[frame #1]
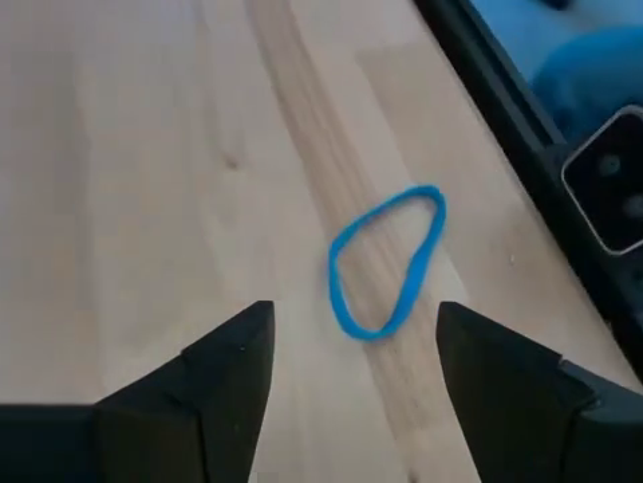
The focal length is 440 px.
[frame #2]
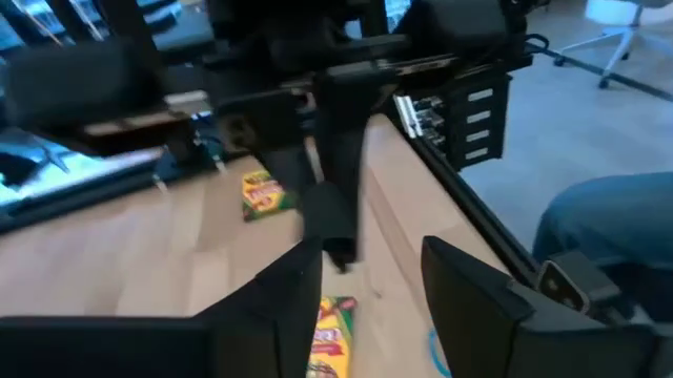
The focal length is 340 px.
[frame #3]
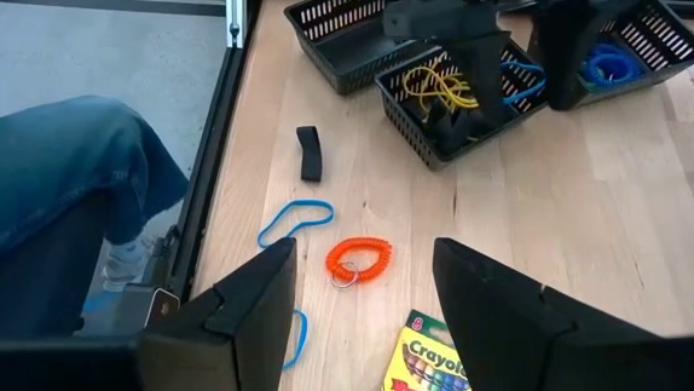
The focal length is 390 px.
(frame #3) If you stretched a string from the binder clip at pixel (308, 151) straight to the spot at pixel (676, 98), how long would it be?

about 0.424 m

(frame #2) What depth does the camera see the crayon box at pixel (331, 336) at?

about 0.307 m

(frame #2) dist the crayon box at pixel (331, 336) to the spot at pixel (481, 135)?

about 0.528 m

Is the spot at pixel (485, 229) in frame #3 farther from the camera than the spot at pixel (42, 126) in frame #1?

yes

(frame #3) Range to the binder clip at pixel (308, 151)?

about 0.392 m

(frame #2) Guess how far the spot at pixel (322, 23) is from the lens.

about 0.130 m

